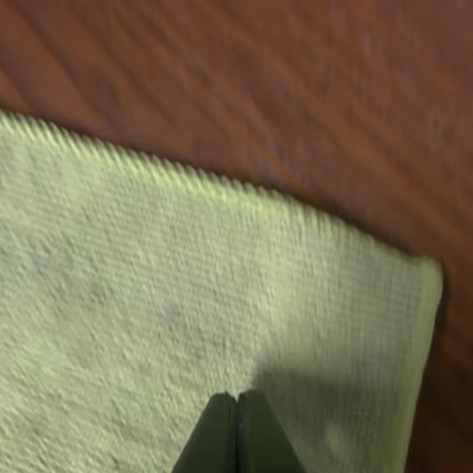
Could you estimate how far the cloth near (35, 285) is from the fingertips of the gripper?
(1) 6.0 centimetres
(2) 3.1 centimetres
(1) 6.0 centimetres

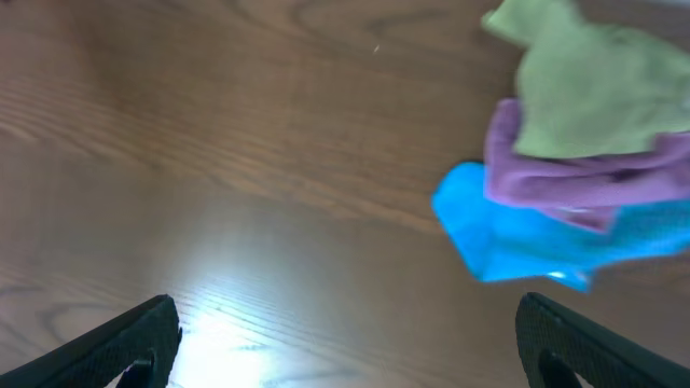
Could you estimate how far the purple cloth near (578, 189) is from the fingertips of the gripper?
(1) 9.5 centimetres
(2) 23.8 centimetres
(3) 37.6 centimetres
(4) 15.1 centimetres
(3) 37.6 centimetres

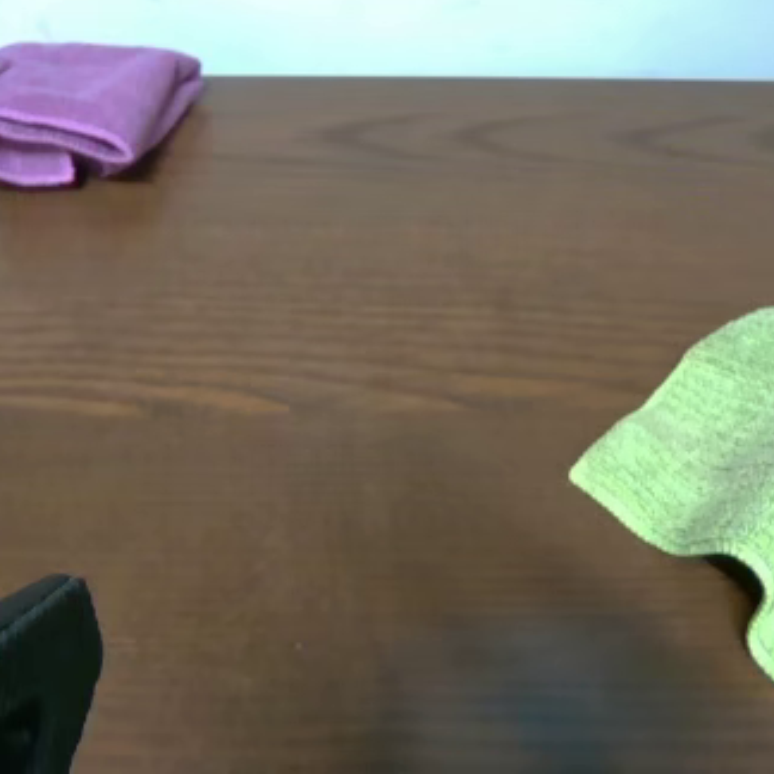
Could you estimate how far the cloth near (56, 103) is from the fingertips of the gripper?
(1) 44.2 centimetres
(2) 85.6 centimetres
(1) 44.2 centimetres

